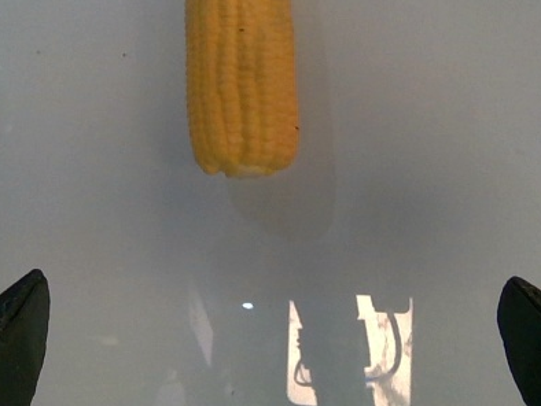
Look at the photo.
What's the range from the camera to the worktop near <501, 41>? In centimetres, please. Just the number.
27.5

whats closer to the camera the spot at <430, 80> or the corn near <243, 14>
corn near <243, 14>

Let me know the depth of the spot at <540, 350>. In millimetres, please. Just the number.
93

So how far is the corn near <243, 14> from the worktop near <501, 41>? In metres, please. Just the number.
0.136

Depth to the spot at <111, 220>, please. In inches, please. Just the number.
11.1

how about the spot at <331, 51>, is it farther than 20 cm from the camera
Yes

